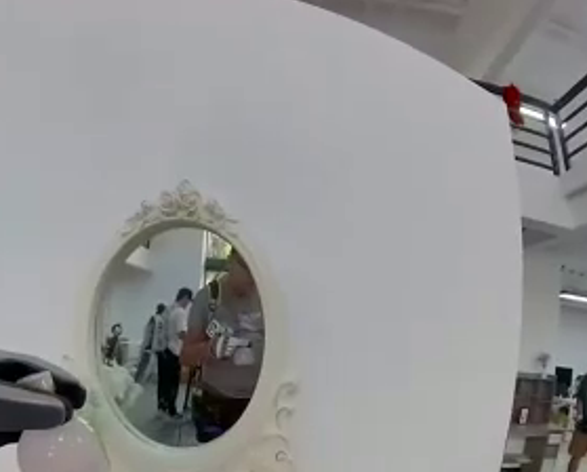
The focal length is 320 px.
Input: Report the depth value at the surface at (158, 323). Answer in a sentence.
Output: The surface at (158, 323) sits about 751 mm away.
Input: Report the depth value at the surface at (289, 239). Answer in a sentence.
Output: The surface at (289, 239) sits about 794 mm away.
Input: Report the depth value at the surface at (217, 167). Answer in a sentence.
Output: The surface at (217, 167) sits about 848 mm away.
